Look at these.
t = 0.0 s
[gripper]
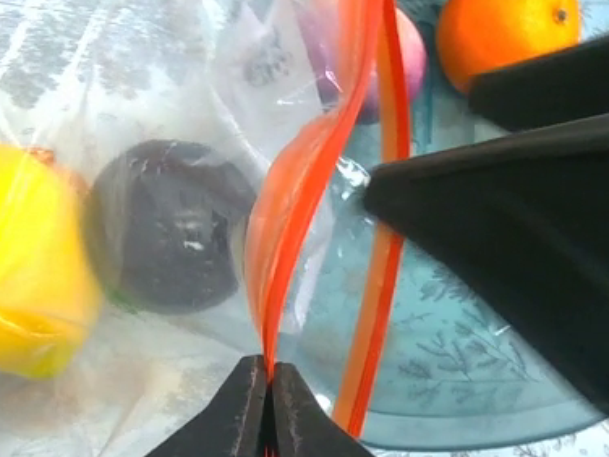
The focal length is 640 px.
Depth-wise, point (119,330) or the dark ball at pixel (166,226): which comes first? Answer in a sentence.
In this photo, of point (119,330) and the dark ball at pixel (166,226), the one closer to the camera is the dark ball at pixel (166,226).

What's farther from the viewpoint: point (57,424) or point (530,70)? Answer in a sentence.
Measured from the camera, the farther of point (57,424) and point (530,70) is point (57,424).

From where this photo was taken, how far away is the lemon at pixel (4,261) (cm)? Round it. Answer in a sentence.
The distance from the camera to the lemon at pixel (4,261) is 22 cm.

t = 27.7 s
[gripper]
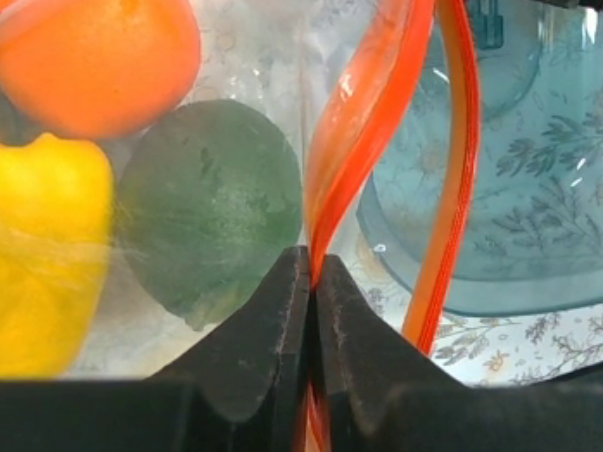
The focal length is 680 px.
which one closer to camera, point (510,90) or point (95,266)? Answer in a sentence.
Between point (510,90) and point (95,266), the one more in the foreground is point (95,266).

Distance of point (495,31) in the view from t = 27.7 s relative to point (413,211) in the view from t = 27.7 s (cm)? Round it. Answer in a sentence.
Taking depth into account, point (413,211) in the view from t = 27.7 s and point (495,31) in the view from t = 27.7 s are 11 cm apart.

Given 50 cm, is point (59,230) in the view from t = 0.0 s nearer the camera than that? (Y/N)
Y

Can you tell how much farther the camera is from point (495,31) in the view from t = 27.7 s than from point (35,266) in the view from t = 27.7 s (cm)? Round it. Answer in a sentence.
Along the optical axis, point (495,31) in the view from t = 27.7 s lies beyond point (35,266) in the view from t = 27.7 s by 16 cm.

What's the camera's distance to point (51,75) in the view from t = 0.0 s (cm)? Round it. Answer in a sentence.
Point (51,75) in the view from t = 0.0 s appears at a camera distance of 31 cm.

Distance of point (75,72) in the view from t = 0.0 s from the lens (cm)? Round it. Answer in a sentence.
From the lens, point (75,72) in the view from t = 0.0 s is about 31 cm away.

